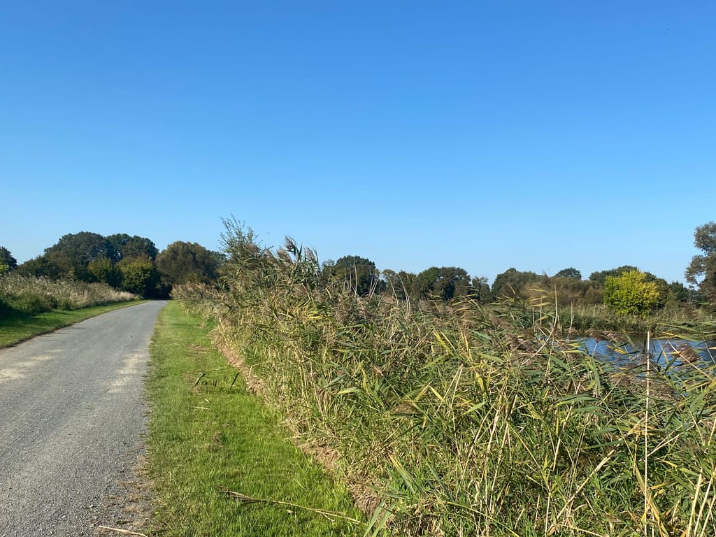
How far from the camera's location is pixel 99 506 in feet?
14.0

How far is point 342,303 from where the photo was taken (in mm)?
6857

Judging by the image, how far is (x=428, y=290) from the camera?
694cm

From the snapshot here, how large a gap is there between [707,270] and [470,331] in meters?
27.9

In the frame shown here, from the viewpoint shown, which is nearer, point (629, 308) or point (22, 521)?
point (22, 521)

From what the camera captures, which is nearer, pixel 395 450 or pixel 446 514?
pixel 446 514

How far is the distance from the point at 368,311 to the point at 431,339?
4.78 feet

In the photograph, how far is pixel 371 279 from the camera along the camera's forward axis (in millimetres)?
7957

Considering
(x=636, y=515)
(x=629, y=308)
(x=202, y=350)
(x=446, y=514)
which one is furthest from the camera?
(x=202, y=350)

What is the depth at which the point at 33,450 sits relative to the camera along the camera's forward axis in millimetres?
5564

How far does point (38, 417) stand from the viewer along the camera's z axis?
6923mm

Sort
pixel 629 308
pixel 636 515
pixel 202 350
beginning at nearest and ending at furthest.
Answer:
pixel 636 515, pixel 629 308, pixel 202 350

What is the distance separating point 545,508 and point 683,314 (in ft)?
6.75

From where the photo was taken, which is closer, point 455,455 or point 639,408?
point 639,408

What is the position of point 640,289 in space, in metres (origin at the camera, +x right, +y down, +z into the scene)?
(7.40, 0.56, 13.60)

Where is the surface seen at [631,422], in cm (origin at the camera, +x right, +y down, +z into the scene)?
(156, 88, 296)

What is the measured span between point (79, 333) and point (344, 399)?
51.0 feet

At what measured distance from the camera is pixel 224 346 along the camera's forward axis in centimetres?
1453

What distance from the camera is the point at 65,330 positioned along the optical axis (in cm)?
1843

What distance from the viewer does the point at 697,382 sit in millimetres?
3229

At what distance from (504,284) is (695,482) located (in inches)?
116

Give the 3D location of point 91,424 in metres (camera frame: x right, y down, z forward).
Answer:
(-3.54, 2.07, 6.81)

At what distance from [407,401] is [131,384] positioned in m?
7.41
